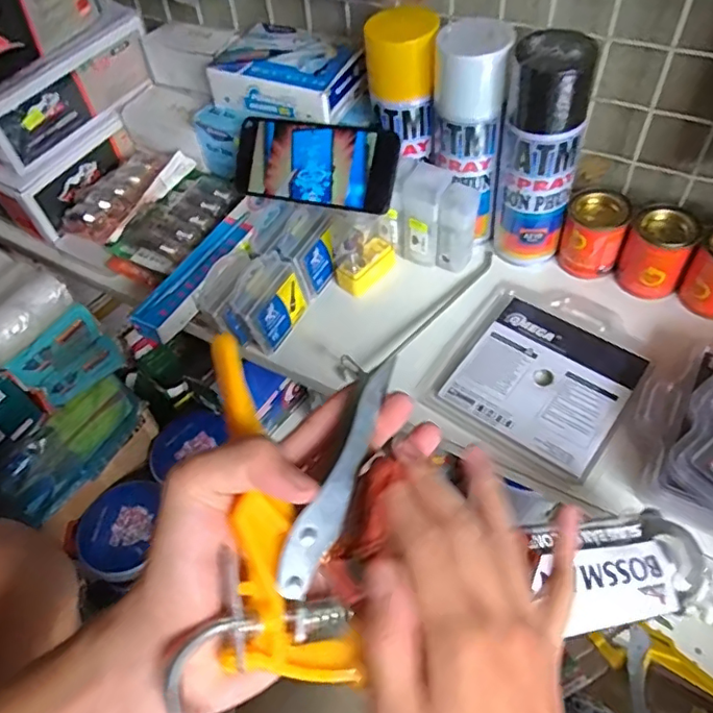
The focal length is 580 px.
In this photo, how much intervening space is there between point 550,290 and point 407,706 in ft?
1.38

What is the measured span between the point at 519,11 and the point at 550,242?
0.21 meters

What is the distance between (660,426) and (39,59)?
685 millimetres

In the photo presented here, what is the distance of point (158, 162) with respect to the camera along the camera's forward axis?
2.107 feet

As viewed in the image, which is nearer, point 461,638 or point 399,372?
point 461,638

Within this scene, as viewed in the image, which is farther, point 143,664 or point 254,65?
point 254,65

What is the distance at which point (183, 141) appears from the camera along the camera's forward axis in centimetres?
71.5

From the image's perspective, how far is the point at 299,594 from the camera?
0.25m

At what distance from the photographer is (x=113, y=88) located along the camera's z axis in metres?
0.65

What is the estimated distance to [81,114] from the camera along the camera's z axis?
639 millimetres

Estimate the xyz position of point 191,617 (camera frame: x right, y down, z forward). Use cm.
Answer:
(-6.6, 10.4, 23.3)

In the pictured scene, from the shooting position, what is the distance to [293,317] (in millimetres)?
565

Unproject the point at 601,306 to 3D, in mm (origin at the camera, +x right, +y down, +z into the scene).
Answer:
(228, -46, 541)

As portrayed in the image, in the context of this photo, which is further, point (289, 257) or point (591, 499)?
point (289, 257)

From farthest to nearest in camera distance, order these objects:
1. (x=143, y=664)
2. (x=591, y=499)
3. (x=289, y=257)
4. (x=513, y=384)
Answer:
(x=289, y=257) > (x=513, y=384) > (x=591, y=499) > (x=143, y=664)

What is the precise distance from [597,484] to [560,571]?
0.609 feet

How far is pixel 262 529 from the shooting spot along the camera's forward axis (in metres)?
0.25

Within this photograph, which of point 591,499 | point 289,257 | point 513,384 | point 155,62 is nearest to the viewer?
point 591,499

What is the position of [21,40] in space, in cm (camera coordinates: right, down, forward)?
(-33.2, -31.3, 57.7)

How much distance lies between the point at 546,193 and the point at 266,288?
0.26m

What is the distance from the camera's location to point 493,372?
0.51 m

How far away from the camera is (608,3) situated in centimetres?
48.3

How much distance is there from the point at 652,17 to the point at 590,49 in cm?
9.6
